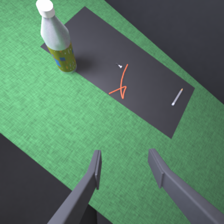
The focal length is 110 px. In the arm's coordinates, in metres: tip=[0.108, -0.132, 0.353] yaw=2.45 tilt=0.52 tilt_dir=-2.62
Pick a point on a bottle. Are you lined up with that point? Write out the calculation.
Bottle: at (57, 38)
Spot straight below the gripper: (100, 137)
Error right in the image ≈ -0.115 m
Error up in the image ≈ 0.247 m
Image right, in the arm's axes = (cos(yaw), sin(yaw)) = (cos(2.45), sin(2.45)) = (-0.770, 0.638)
Image up, in the arm's axes = (-sin(yaw), cos(yaw)) = (-0.638, -0.770)
Move = error right × image right + error up × image up = -0.115 × (-0.770, 0.638) + 0.247 × (-0.638, -0.770) = (-0.069, -0.264) m
Target = tip + move = (0.108, -0.132) + (-0.069, -0.264) = (0.039, -0.396) m
Distance to move = √((-0.069)² + (-0.264)²) = 0.273 m
Lined up (within 0.02 m)? 0.273 ≥ 0.02, so no
